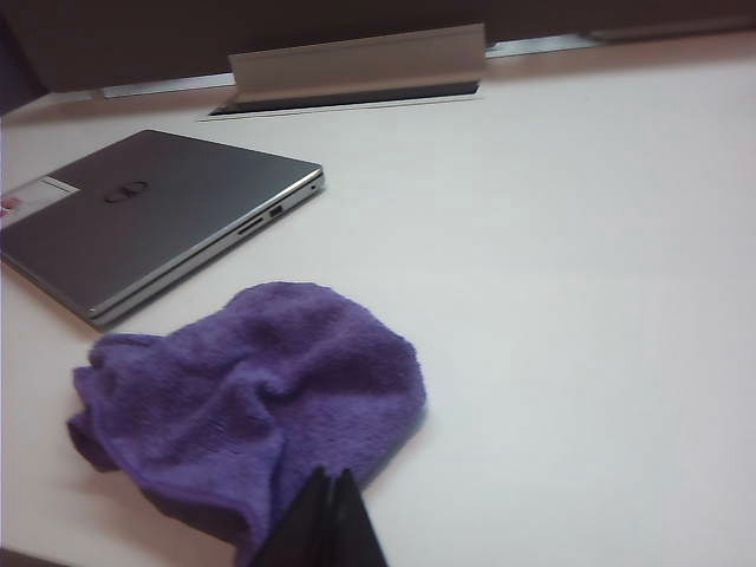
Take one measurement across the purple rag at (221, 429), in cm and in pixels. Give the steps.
Real size ≈ 12.7 cm
Endpoints: (159, 508), (332, 290)
Size in the image = √((332 − 159)² + (508 − 290)²) = 278 px
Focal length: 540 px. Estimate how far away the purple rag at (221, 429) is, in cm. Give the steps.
Distance = focal length × real size / size in the image = 540 × 12.7 / 278 = 24.7 cm
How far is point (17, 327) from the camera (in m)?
0.392
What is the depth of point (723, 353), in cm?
26.1
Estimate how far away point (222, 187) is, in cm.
48.6
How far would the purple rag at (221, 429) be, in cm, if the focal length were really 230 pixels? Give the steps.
Distance = focal length × real size / size in the image = 230 × 12.7 / 278 = 10.5 cm
